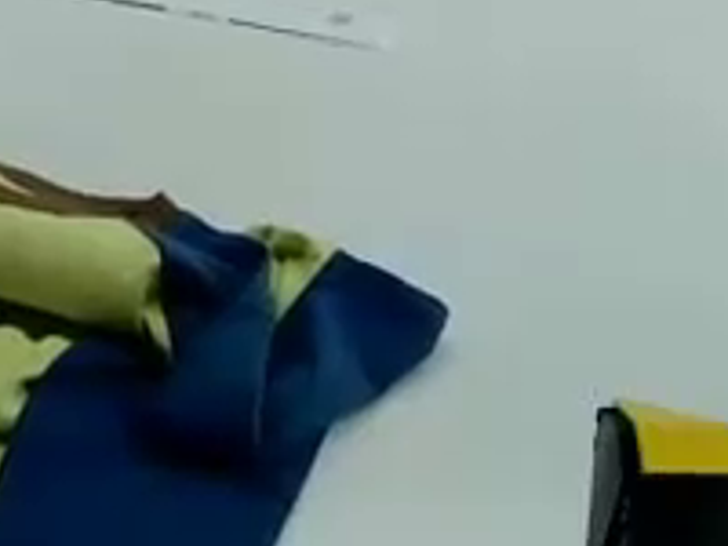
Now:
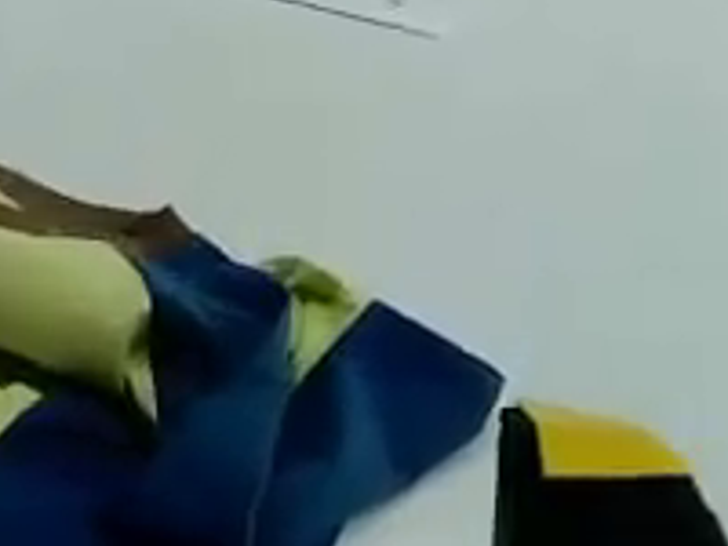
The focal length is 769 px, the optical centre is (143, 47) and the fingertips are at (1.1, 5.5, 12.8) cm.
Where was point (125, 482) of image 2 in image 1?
[149, 402]
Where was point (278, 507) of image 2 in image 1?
[275, 408]
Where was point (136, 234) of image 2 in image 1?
[137, 214]
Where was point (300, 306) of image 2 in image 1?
[277, 261]
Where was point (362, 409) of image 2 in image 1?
[335, 336]
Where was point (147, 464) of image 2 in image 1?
[165, 386]
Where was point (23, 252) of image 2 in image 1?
[52, 229]
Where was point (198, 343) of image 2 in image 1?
[199, 290]
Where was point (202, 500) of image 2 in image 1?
[213, 409]
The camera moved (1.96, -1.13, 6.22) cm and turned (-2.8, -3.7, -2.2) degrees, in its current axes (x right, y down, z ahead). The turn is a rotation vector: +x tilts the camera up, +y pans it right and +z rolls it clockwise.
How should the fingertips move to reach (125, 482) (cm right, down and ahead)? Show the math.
Match in image 1: (149, 402)
Lens distortion: too large to triangulate
Depth by eye ≈ 19.6 cm
Right of the camera ≈ -0.5 cm
Down from the camera ≈ 12.5 cm
From the fingertips = (right, down, depth) - fingertips = (-0.5, 12.5, 19.6) - (1.1, 5.5, 12.8) = (-1.6, 7.0, 6.8) cm
If I closed now, would that point be between the fingertips? no
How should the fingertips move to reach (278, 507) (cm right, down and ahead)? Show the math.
Match in image 1: (275, 408)
Lens distortion: too large to triangulate
Depth by eye ≈ 17.9 cm
Right of the camera ≈ 3.7 cm
Down from the camera ≈ 12.5 cm
From the fingertips = (right, down, depth) - fingertips = (3.7, 12.5, 17.9) - (1.1, 5.5, 12.8) = (2.6, 7.0, 5.1) cm
If I closed now, would that point be between the fingertips? no
